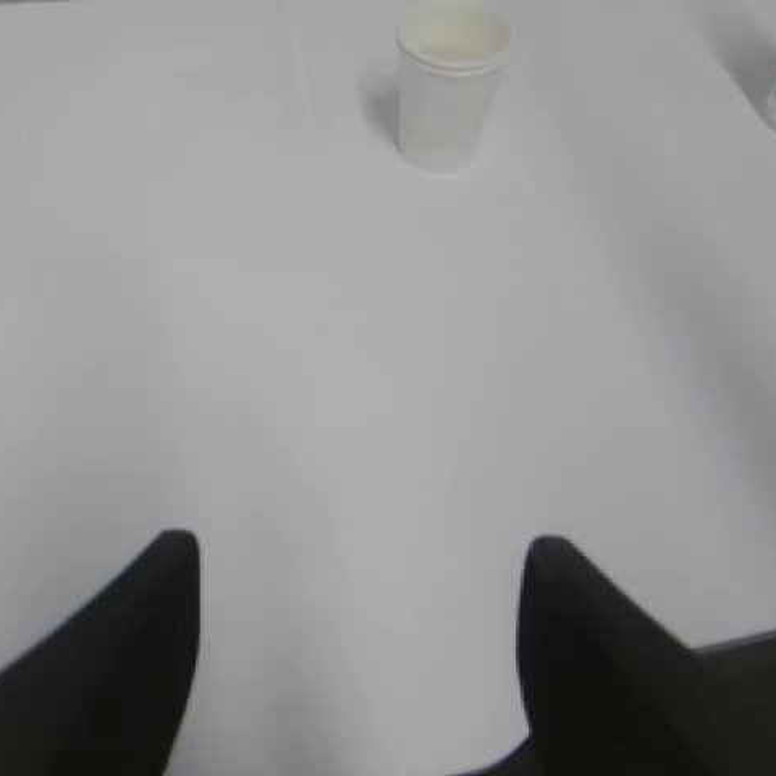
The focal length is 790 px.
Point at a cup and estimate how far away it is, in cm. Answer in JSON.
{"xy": [453, 41], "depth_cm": 52.5}
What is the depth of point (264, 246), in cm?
48.2
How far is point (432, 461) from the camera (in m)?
0.400
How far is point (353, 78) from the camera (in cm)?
58.1
